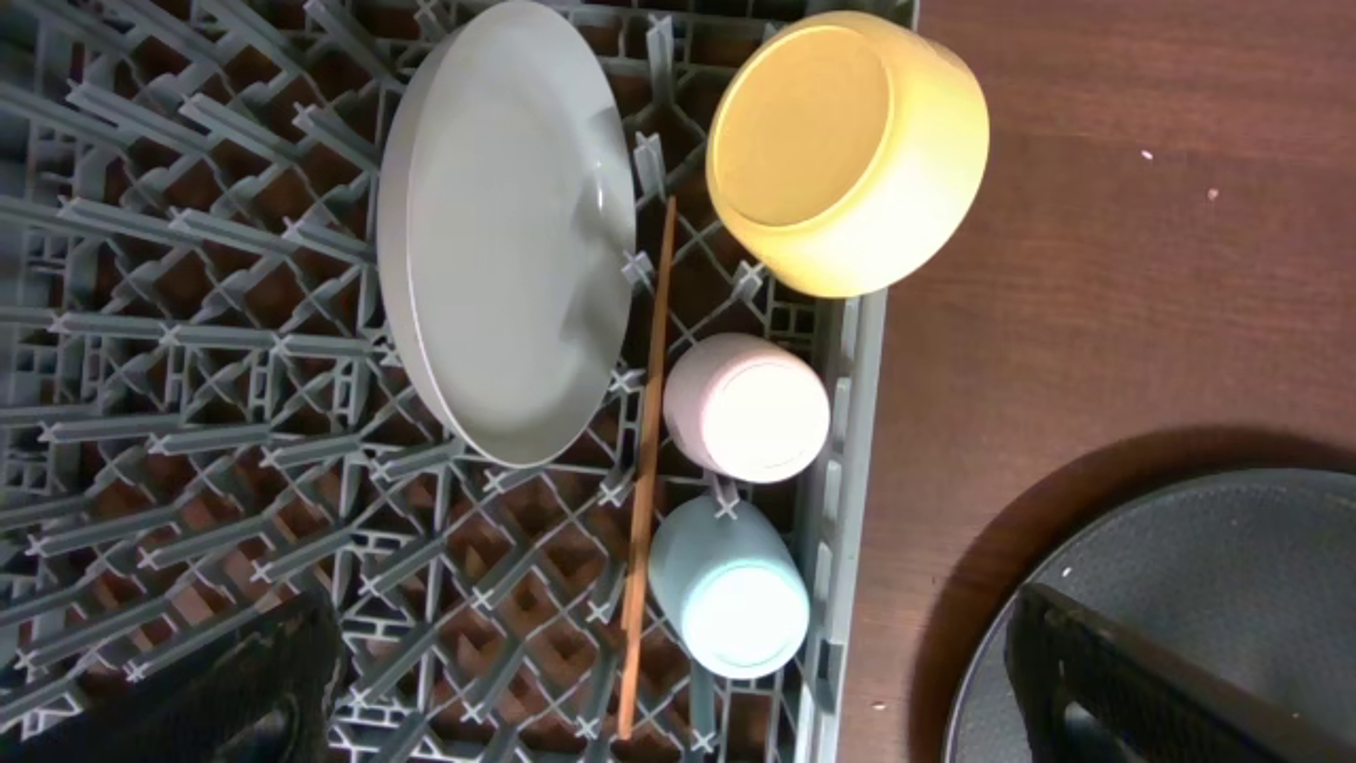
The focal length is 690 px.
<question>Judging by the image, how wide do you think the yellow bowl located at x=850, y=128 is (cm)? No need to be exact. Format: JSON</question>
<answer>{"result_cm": 11}</answer>
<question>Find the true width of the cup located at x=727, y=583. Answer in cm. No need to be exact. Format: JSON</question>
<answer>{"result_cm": 6}</answer>
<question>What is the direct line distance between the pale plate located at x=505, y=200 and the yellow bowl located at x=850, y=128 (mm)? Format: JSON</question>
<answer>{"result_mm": 143}</answer>
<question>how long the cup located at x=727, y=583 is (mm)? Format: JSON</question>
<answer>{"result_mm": 93}</answer>
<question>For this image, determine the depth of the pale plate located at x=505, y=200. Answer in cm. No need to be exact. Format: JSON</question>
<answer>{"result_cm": 29}</answer>
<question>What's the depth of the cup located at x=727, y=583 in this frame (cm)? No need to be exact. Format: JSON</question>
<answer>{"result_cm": 30}</answer>
